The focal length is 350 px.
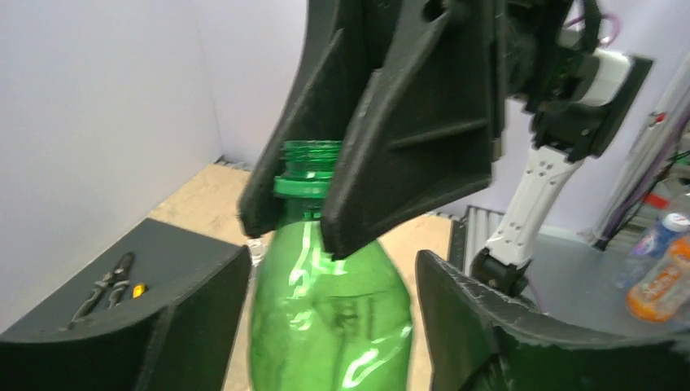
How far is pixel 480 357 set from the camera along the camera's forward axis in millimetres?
66

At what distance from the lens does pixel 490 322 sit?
7.4cm

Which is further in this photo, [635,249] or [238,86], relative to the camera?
[238,86]

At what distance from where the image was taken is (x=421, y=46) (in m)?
0.111

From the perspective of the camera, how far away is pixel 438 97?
0.436 feet

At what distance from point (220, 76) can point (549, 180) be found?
80.4cm

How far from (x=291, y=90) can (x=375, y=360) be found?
9.9cm

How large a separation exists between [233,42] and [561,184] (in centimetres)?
76.4

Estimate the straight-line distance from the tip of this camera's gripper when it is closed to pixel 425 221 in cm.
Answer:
74.9

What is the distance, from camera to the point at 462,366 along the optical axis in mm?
75

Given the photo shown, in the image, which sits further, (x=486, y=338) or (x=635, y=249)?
(x=635, y=249)

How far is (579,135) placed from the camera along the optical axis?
444mm

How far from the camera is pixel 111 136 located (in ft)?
2.229

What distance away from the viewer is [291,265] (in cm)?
10.8

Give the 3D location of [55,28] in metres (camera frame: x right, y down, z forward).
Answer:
(-0.455, -0.260, 0.538)

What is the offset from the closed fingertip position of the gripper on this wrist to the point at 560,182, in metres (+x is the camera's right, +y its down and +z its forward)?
(0.301, -0.044, 0.337)

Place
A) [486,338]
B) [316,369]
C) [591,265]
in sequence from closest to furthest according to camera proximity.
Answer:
[486,338] → [316,369] → [591,265]

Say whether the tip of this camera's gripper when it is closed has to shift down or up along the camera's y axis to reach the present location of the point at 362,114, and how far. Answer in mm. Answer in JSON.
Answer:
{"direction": "up", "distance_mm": 49}

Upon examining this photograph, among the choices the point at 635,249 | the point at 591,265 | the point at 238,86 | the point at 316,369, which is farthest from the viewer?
the point at 238,86

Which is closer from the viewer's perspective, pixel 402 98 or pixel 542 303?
pixel 402 98

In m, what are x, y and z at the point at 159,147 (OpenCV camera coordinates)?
(-0.442, -0.116, 0.813)

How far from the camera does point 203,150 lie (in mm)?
973

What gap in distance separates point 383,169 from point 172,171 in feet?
2.922

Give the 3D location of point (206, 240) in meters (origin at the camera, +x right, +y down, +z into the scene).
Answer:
(-0.293, 0.089, 0.716)

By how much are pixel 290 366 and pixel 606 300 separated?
2.650 ft

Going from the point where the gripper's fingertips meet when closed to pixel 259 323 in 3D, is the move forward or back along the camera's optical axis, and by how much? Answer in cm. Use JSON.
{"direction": "back", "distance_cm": 3.9}

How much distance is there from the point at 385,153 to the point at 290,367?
0.232 feet
